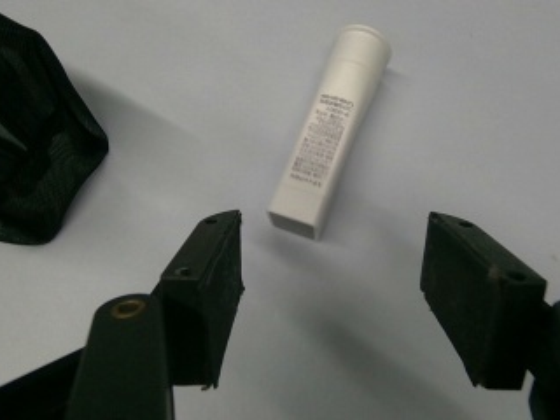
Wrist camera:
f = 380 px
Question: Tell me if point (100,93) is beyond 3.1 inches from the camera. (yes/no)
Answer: Yes.

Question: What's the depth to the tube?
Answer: 5.6 inches.

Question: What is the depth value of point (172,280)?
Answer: 2.7 inches.

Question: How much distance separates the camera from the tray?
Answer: No tray in this image.

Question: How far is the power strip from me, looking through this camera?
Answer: No power strip in this image.

